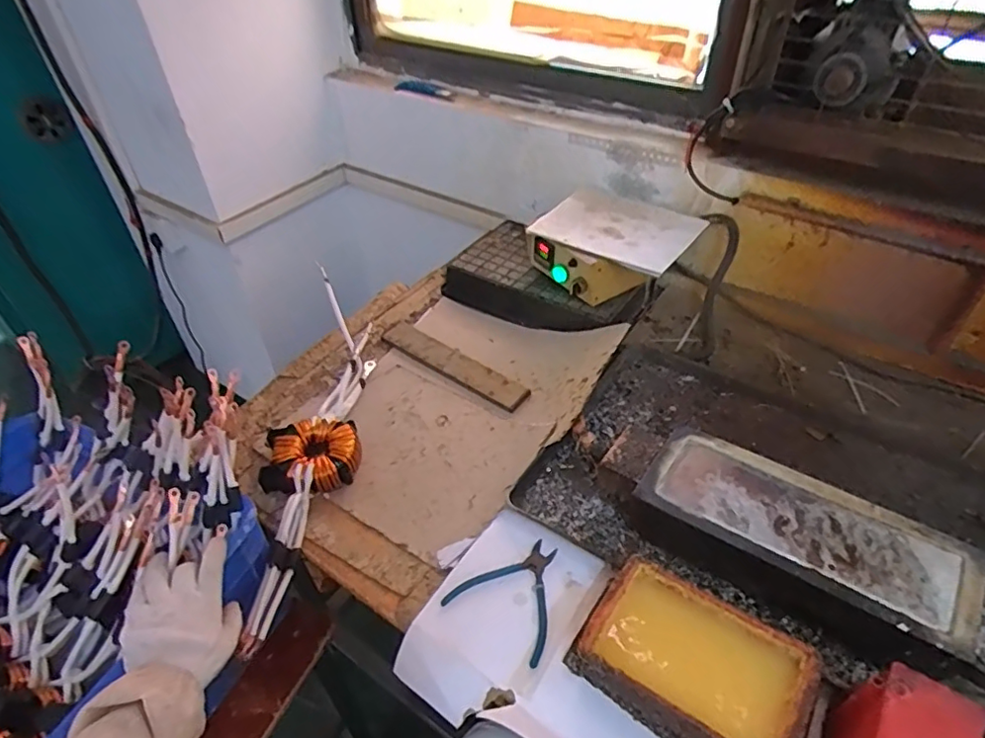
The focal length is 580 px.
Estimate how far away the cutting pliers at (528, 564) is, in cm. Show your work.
Edges: (442, 597), (538, 664)
Real size across the line of sight ≈ 13.8 cm
Size in the image = sqrt((538 - 442)^2 + (664 - 597)^2) = 117 px
Depth = focal length * real size / size in the image = 580 * 13.8 / 117 = 68.4 cm
